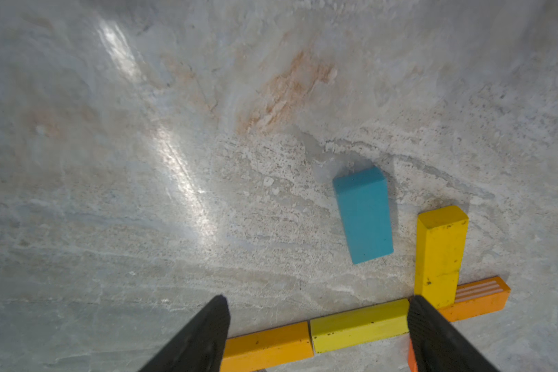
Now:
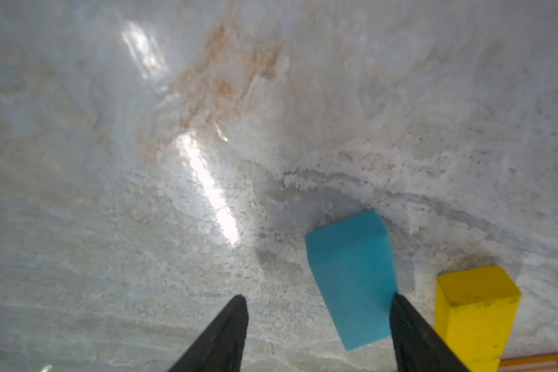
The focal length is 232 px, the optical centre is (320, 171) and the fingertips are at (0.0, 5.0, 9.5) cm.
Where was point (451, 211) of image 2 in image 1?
[425, 166]
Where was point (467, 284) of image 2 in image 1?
[436, 216]
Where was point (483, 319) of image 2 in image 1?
[447, 237]
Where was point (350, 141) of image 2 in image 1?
[367, 120]
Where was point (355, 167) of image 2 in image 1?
[370, 137]
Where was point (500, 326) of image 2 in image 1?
[457, 244]
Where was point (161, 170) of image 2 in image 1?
[248, 139]
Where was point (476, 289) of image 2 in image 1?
[441, 218]
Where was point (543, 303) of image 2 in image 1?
[484, 234]
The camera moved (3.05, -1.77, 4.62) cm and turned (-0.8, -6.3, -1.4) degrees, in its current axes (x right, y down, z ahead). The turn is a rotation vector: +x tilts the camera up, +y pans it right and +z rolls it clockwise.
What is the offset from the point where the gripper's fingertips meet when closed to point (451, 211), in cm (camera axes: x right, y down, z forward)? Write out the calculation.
Same point in image 1: (425, 166)
Lens distortion: small, but non-square pixels can throw off triangulation
Depth ≈ 9.1 cm
Right of the camera = (x - centre x) · depth / focal length = (451 - 320) · 9.1 / 232 = 5.1 cm
Down from the camera = (y - centre y) · depth / focal length = (211 - 171) · 9.1 / 232 = 1.6 cm
From the fingertips = (right, down, depth) - fingertips = (5.1, 1.6, 9.1) - (0.0, 5.0, 9.5) = (5.1, -3.4, -0.4) cm
If I closed now, would that point be between the fingertips? no
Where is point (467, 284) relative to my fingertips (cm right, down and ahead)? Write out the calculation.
Same point in image 1: (436, 216)
Lens distortion: small
With the camera's turn undone = (436, 216) rotated by (0.8, 6.3, 1.4) degrees = (468, 219)
Parallax in y = 219 - 284 = -65 px
Pixels from centre = 219 - 171 = 48 px
Depth = (focal length · move down - pixels from centre · move ahead) / parallax = (232 · (-1.77) - 48 · 4.62) / (-65) = (-410.64 - 221.76) / (-65) = -632.4 / (-65) = 9.7 cm
Right of the camera ≈ 6.2 cm
Down from the camera ≈ 4.4 cm
From the fingertips = (right, down, depth) - fingertips = (6.2, 4.4, 9.7) - (0.0, 5.0, 9.5) = (6.2, -0.6, 0.2) cm
If I closed now, would that point be between the fingertips? no
